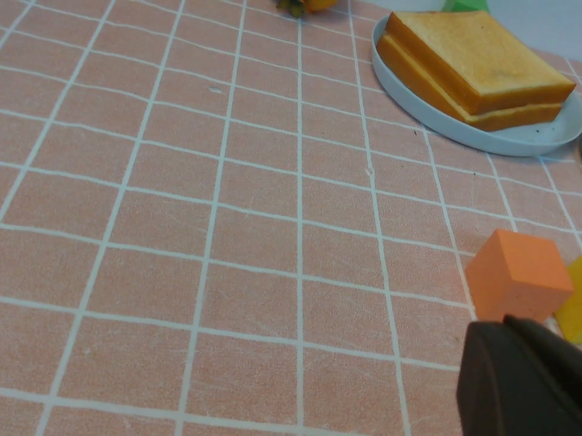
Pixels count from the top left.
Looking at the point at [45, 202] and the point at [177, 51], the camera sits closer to the point at [45, 202].
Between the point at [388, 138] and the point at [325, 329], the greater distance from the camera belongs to the point at [388, 138].
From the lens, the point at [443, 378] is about 27.5 cm away.
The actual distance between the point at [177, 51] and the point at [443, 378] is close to 29.5 cm.
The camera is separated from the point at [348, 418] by 24.2 cm.
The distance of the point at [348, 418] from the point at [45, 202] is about 17.9 cm.
